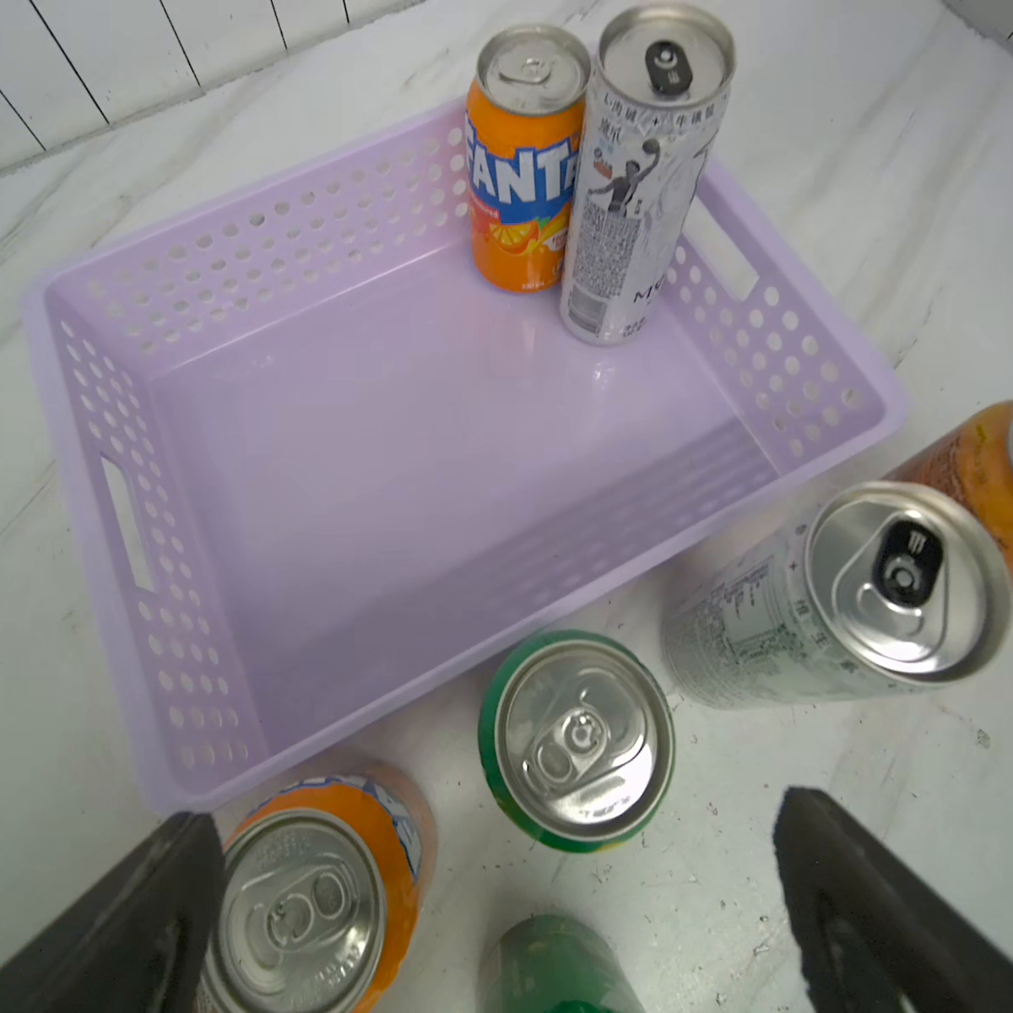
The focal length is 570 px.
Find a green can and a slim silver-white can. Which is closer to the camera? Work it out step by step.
Green can: at (576, 746), depth ≈ 17.2 cm
Slim silver-white can: at (634, 201), depth ≈ 24.7 cm
Depths: 17.2 < 24.7
Answer: green can
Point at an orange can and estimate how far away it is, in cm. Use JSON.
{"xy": [520, 176], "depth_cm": 27.6}
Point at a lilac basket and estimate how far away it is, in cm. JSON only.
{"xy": [116, 414], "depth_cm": 28.9}
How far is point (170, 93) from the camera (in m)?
0.45
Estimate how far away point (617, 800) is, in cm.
16.7
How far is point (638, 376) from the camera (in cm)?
33.1
